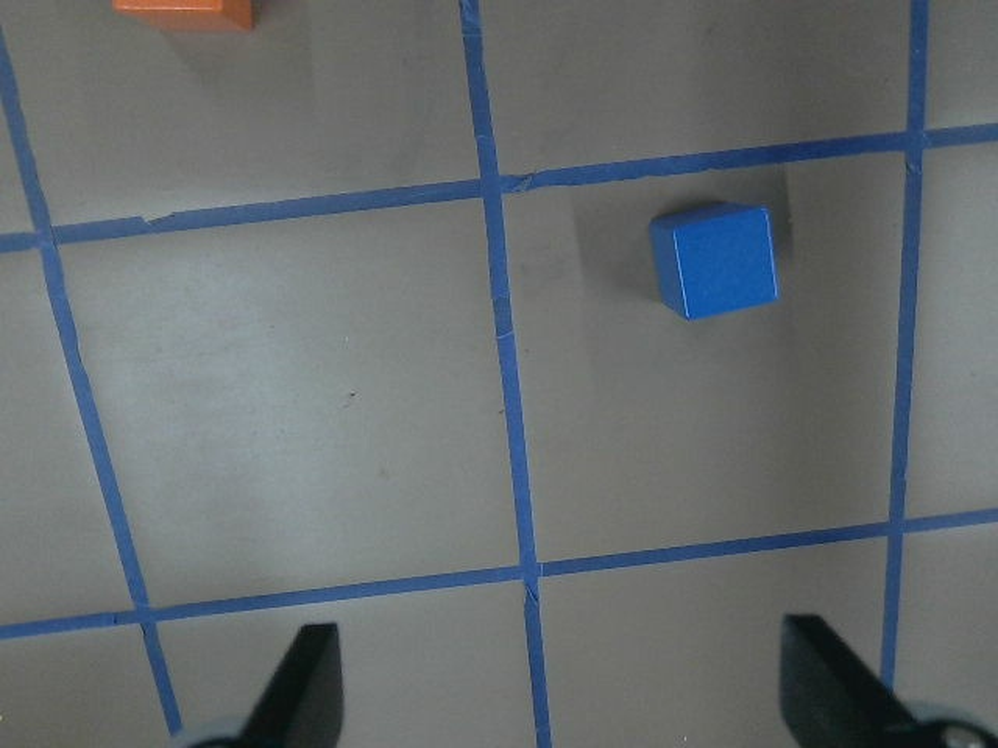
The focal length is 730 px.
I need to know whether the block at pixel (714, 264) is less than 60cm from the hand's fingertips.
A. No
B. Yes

B

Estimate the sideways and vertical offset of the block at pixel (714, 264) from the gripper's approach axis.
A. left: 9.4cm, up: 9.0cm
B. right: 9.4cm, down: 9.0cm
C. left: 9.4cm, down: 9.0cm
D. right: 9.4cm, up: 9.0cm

D

